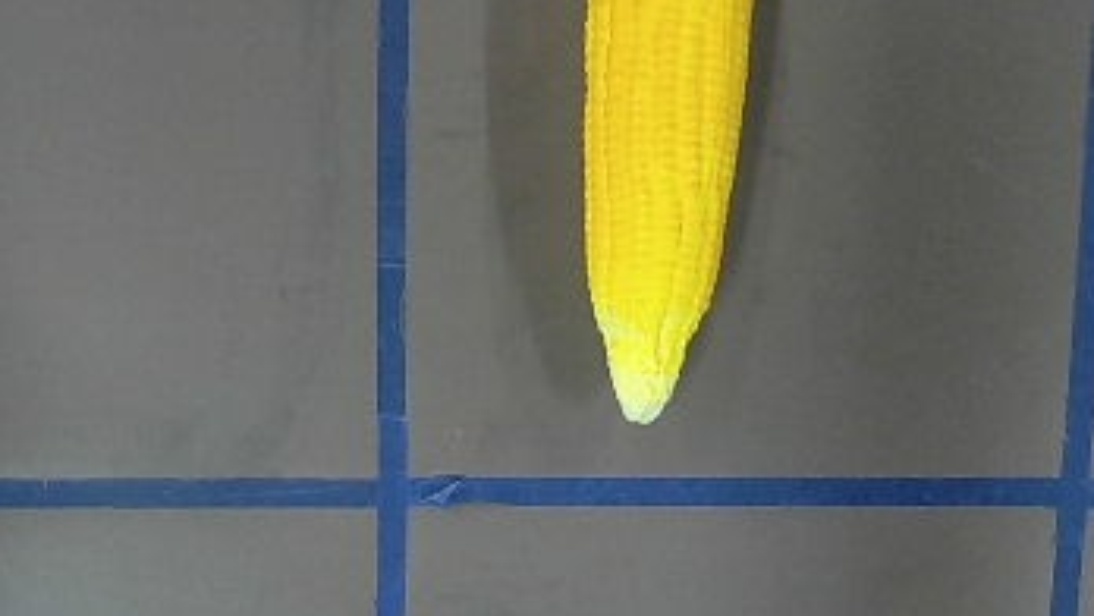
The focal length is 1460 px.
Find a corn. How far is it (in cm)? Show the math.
Pixel: (674, 89)
Opposite edges: (582, 104), (745, 112)
Span in pixels = sqrt((745 - 582)^2 + (112 - 104)^2) = 163 px
Physical span ≈ 5.0 cm
Depth = focal length * physical span / span in pixels = 1460 * 5.0 / 163 = 44.8 cm
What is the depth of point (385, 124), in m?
0.484
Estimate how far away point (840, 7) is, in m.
0.482
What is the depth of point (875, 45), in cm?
48.4
